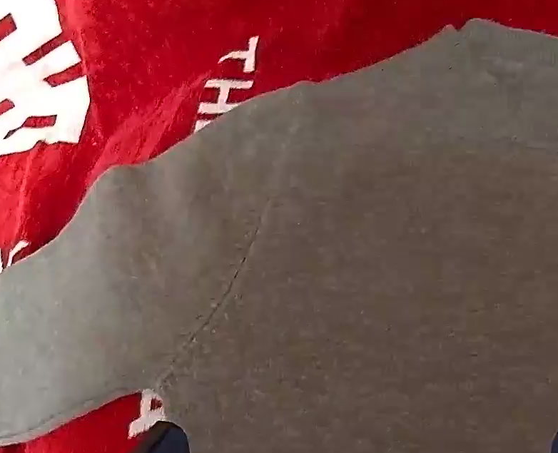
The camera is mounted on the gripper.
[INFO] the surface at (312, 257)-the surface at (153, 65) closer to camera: The surface at (312, 257)
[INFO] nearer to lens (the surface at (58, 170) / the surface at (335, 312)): The surface at (335, 312)
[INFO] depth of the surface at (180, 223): 26 cm
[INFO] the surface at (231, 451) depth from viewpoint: 19 cm
